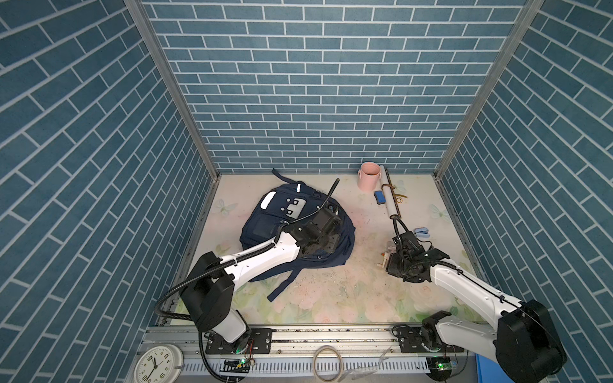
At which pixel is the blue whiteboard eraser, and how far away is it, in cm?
(381, 199), 112.2 cm
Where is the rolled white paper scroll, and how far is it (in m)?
(393, 213), 1.037 m
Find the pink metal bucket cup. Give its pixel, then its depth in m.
(369, 174), 1.091 m
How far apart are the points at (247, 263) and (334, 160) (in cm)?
82.8
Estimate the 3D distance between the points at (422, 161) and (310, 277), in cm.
82.8
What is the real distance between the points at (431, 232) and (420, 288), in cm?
26.2
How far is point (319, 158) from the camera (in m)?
1.200
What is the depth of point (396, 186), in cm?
118.9
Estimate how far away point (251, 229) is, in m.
0.962
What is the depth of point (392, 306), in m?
0.831
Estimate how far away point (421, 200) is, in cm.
114.1
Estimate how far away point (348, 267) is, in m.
0.916
